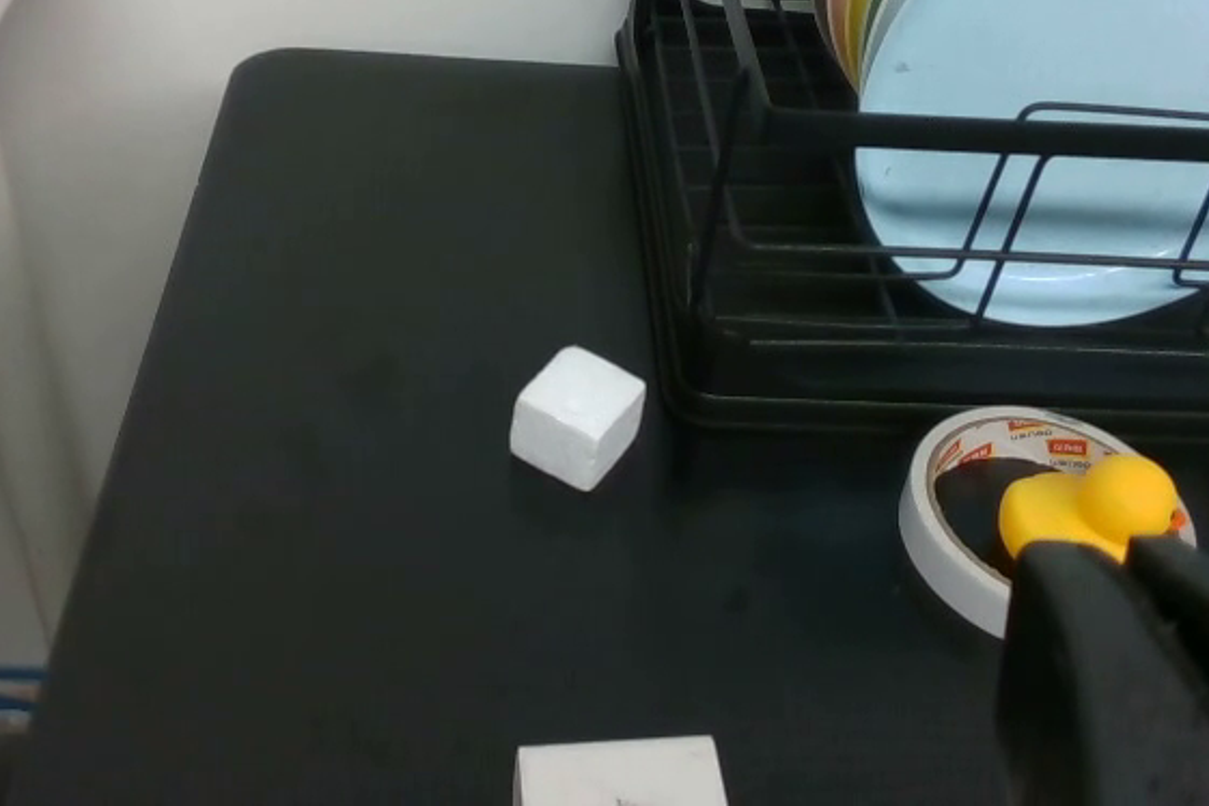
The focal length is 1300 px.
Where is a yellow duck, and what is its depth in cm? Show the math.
Position in the image: (1108, 505)
Endpoints: (1002, 538), (1175, 493)
Size in the image = √((1175 − 1002)² + (538 − 493)²) = 179 px
Actual size ≈ 5.8 cm
Depth = focal length × actual size / size in the image = 1300 × 5.8 / 179 = 42.1 cm
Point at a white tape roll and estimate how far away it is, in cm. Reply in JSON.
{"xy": [1031, 434], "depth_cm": 49.6}
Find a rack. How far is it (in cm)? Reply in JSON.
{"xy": [791, 322], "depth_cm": 49.0}
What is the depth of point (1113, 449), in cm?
48.8
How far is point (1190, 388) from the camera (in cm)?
51.5
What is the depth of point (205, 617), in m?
0.410
